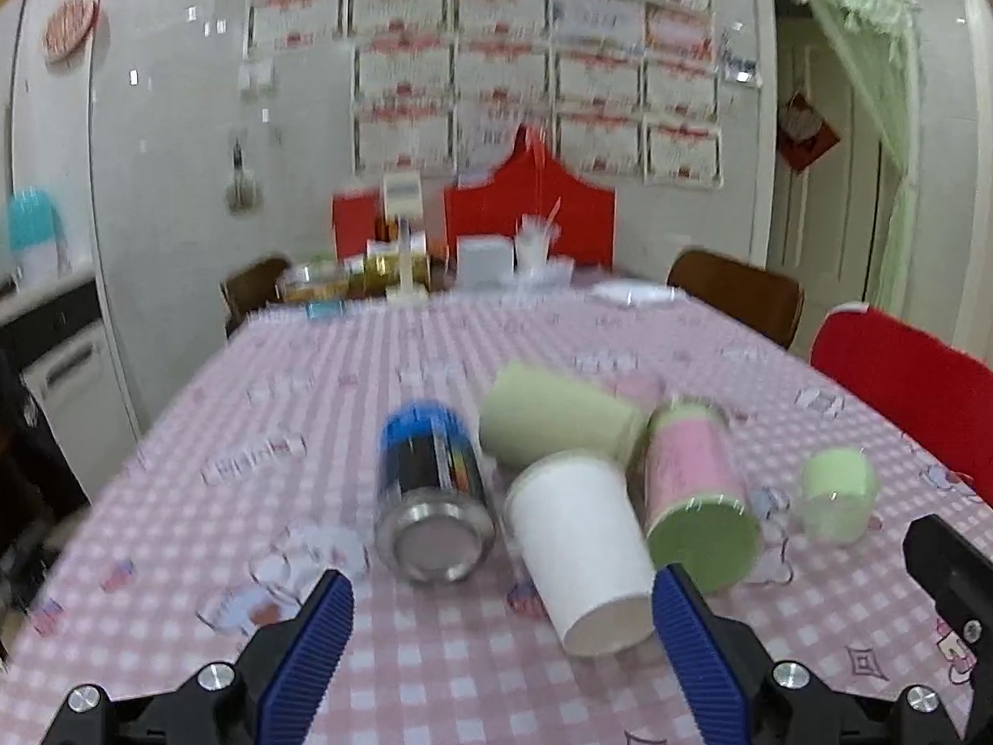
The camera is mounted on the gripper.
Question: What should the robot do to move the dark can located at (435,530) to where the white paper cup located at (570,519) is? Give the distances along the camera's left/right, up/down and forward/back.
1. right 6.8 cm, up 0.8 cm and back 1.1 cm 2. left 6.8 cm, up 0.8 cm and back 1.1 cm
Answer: 1

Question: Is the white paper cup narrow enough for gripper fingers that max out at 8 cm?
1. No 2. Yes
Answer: 2

